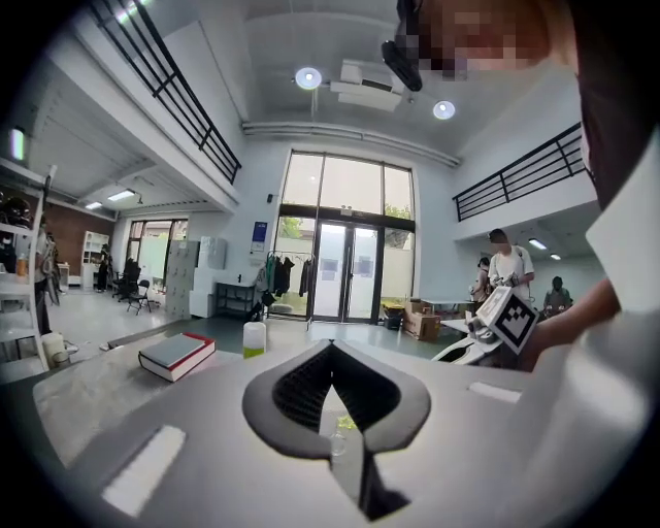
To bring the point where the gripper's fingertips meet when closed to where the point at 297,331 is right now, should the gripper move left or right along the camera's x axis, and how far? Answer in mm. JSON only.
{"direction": "left", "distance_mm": 608}

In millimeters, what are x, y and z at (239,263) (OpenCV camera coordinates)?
(-1969, 13, 3176)

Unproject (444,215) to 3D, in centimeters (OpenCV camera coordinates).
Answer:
(321.3, -133.1, 364.8)

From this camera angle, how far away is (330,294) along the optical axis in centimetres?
361.5

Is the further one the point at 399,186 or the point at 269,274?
the point at 399,186

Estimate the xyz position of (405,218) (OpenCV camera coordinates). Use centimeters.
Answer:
(206.2, -120.7, 386.4)

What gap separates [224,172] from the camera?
283.1 cm

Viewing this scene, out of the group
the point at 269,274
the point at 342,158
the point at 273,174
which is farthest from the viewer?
the point at 342,158

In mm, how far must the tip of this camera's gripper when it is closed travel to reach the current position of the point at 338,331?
3228

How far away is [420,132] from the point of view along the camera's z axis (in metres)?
3.41

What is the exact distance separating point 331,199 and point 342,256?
145.5 cm

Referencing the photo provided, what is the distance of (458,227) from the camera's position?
11.532ft

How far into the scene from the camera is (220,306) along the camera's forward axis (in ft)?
9.48

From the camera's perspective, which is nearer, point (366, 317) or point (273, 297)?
point (273, 297)

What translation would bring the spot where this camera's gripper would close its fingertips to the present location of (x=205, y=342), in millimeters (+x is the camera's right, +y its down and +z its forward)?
(-508, 272, 385)

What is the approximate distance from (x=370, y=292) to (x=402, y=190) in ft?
9.74

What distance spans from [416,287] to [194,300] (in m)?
5.02

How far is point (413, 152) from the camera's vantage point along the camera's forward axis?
11.508 ft

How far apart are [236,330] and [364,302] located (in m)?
2.79

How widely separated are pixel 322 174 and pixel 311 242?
1864 mm

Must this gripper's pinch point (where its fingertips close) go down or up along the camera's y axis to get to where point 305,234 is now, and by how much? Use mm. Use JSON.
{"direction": "up", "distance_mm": 725}

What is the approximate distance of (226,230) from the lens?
3.20 metres

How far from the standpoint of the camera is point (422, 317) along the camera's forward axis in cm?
273.7

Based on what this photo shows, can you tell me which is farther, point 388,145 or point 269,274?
point 388,145

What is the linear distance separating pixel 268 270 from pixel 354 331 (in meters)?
2.15

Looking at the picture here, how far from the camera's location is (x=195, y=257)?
267.7 centimetres

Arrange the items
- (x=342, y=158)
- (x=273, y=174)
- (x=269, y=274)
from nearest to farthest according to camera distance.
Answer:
1. (x=269, y=274)
2. (x=273, y=174)
3. (x=342, y=158)
